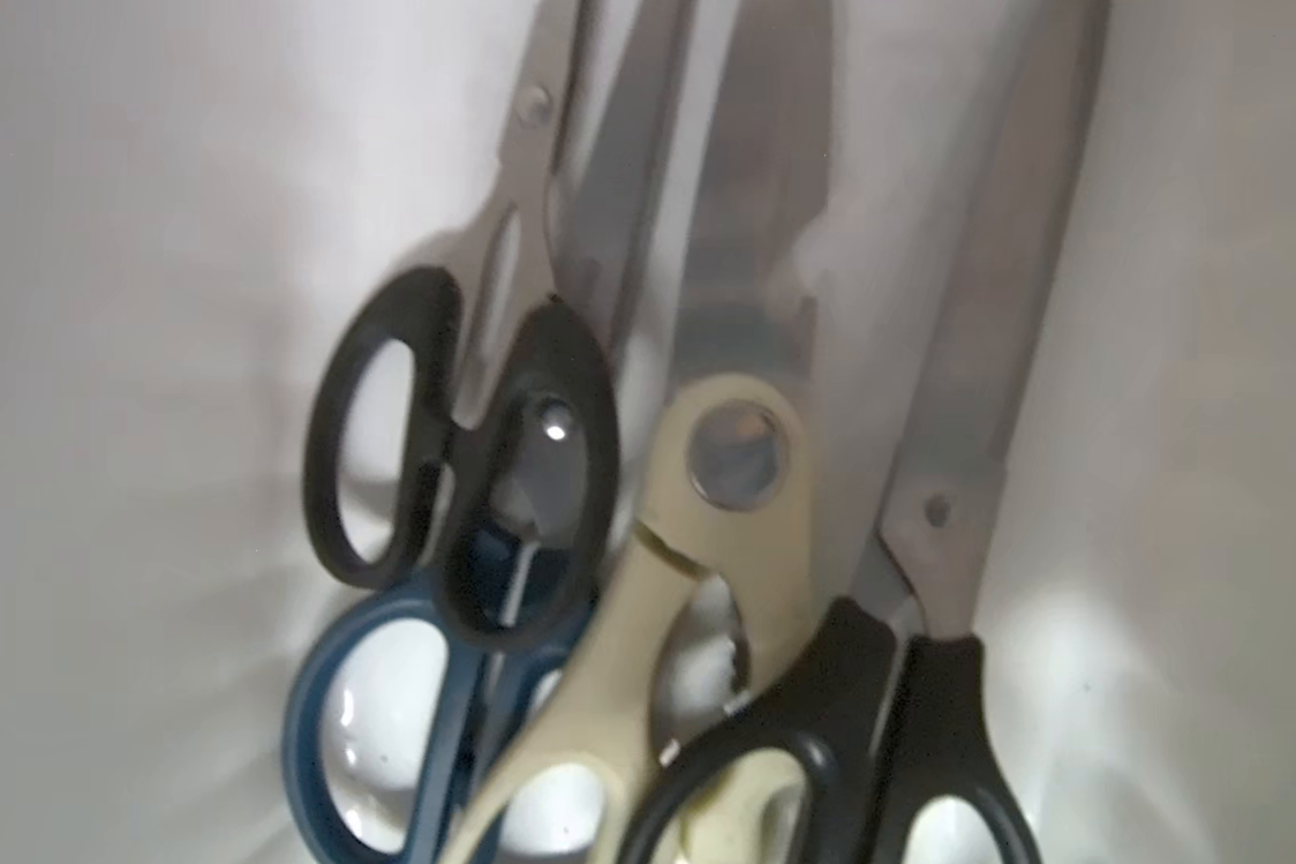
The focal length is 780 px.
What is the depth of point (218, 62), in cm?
10.9
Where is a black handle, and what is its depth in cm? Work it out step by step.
Pixel: (415, 309)
Endpoints: (345, 581), (417, 268)
Size in pixels = √((417 - 345)² + (581 - 268)²) = 321 px
Real size ≈ 5.0 cm
Depth = focal length · real size / size in pixels = 780 · 5.0 / 321 = 12.1 cm
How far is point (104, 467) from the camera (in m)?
0.104
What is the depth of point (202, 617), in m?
0.120
